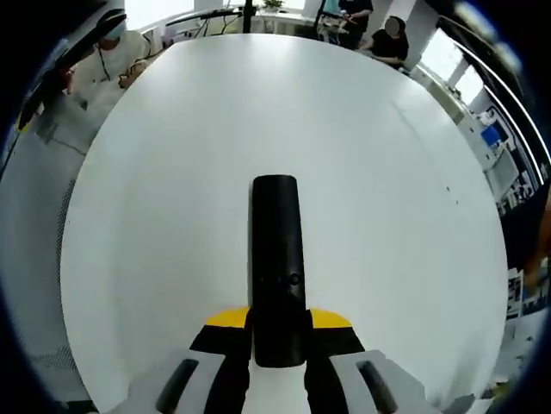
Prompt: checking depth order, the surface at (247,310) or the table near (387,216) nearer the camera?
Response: the surface at (247,310)

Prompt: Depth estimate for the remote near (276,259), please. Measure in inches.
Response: ~4.8 inches

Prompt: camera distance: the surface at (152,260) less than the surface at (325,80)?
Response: yep

